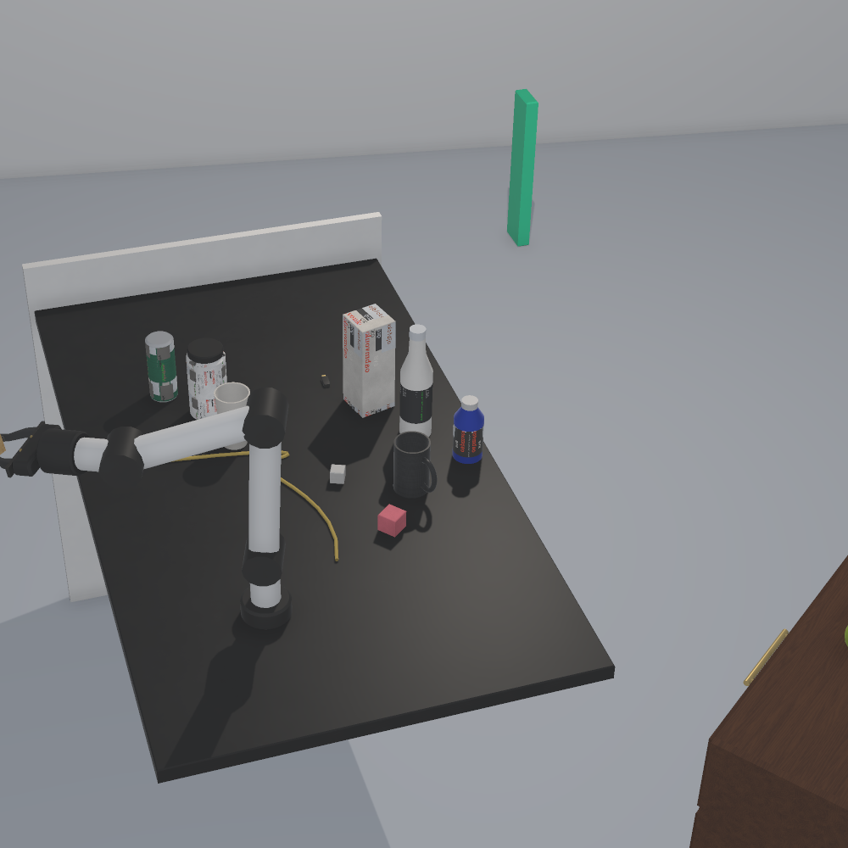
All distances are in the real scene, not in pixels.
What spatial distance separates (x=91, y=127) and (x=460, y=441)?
9.465 feet

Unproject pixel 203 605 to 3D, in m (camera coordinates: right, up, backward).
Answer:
(-0.364, -0.298, -2.779)

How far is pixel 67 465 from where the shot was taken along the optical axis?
249.0 centimetres

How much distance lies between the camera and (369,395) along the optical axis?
3.176 metres

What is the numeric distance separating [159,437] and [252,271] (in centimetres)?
115.2

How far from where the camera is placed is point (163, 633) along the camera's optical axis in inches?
107.26

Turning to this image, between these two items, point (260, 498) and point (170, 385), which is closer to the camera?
point (260, 498)

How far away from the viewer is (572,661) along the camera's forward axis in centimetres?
269.3

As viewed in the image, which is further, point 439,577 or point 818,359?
point 818,359

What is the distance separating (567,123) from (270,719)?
3638mm

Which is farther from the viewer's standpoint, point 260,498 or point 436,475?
point 436,475

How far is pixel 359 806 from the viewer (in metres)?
3.485

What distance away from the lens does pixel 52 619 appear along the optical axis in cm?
390.8

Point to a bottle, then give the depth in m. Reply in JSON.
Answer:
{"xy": [468, 432], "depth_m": 3.049}

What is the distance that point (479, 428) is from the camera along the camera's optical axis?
3054 millimetres

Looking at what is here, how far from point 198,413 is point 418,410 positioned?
1.366 feet

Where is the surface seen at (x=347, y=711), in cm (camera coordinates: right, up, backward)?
(-11.8, -44.2, -259.7)

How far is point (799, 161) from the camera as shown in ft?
18.967
